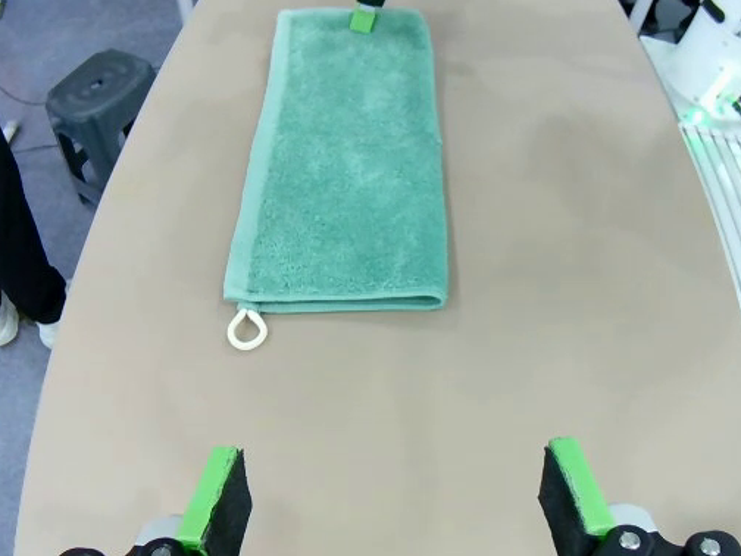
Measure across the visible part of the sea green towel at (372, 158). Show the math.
True size ≈ 17.3 cm
Endpoints: (249, 162), (440, 157)
Size in the image = √((440 − 249)² + (162 − 157)²) = 191 px
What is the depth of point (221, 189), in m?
0.448
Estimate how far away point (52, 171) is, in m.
1.583
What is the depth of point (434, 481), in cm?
34.6
